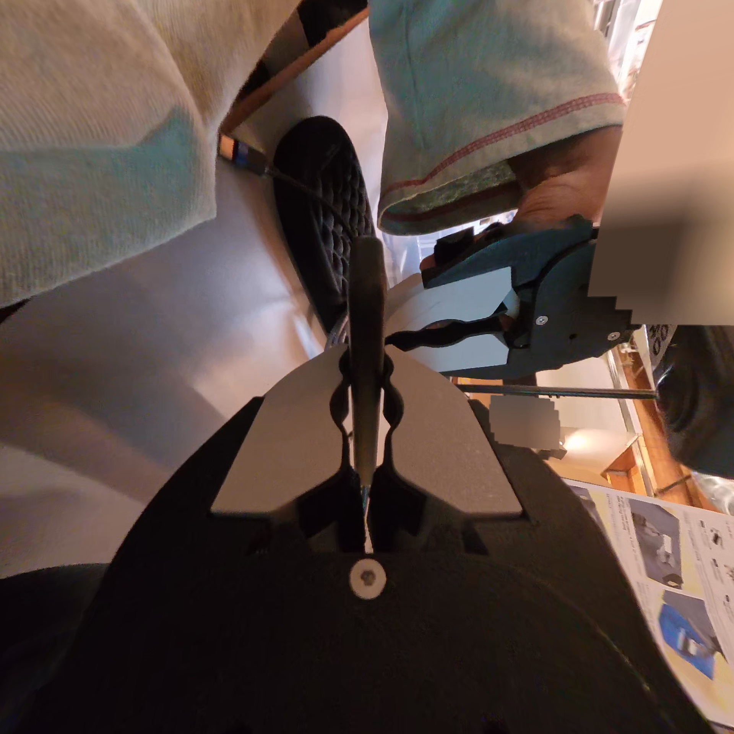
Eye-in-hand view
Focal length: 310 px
Where along the depth axis is point (614, 89), counting from the camera?
14.3 cm
Where along the depth axis is point (12, 457), counting from the camera?
8.6 cm
Where along the depth axis is point (50, 252), counting from the camera?
7.9 cm
Where along the depth axis is point (709, 353), counting from the camera?
9.6 cm
Where along the depth axis is point (273, 98), counting from the camera?
18.1 cm
Where along the depth axis is point (330, 114), counting from the camera?
24.8 cm
From the camera, how far is point (562, 310)?
14.8 cm
